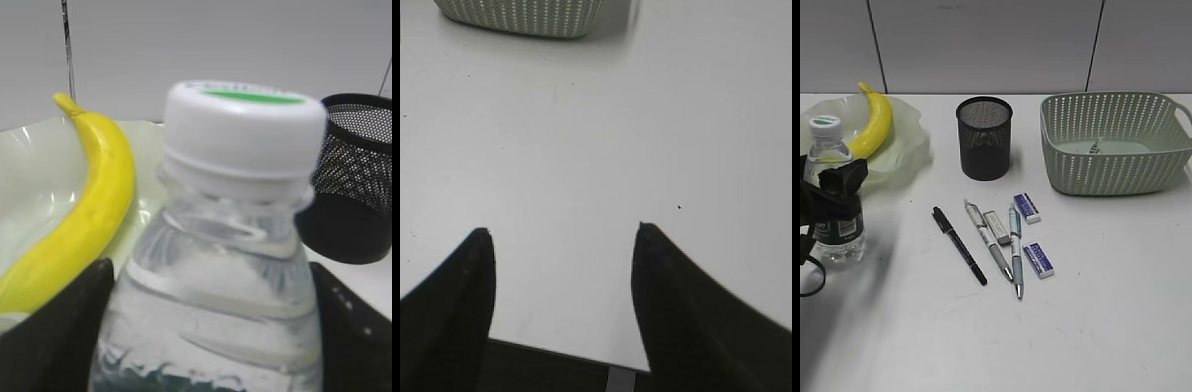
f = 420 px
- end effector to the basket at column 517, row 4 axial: 342 mm
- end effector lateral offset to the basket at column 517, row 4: Left by 40 mm
